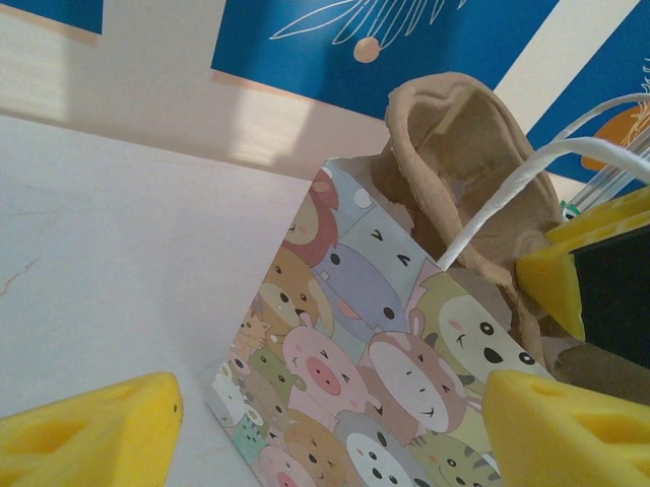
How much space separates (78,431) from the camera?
0.07 metres

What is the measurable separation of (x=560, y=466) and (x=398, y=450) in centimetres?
16.8

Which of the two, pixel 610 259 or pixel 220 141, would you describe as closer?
pixel 610 259

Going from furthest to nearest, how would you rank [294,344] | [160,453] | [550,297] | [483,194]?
[294,344]
[483,194]
[550,297]
[160,453]

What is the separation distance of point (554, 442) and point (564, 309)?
0.324 feet

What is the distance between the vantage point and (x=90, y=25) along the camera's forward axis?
0.45m

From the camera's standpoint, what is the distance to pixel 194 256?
0.46m

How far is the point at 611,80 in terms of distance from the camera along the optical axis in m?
0.66

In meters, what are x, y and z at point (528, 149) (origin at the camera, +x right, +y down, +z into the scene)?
(0.110, -0.051, 0.215)

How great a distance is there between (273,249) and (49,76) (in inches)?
13.39

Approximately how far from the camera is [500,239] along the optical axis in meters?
0.19

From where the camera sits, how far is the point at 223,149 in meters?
0.60

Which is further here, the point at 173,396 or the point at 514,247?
the point at 514,247

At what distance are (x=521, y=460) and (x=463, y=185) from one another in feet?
0.58

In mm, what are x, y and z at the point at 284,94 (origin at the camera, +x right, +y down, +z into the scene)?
(-57, -208, 558)

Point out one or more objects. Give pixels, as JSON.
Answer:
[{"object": "white handle", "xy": [528, 174]}]

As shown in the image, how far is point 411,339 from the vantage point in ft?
0.61

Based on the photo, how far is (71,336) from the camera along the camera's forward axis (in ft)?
1.13
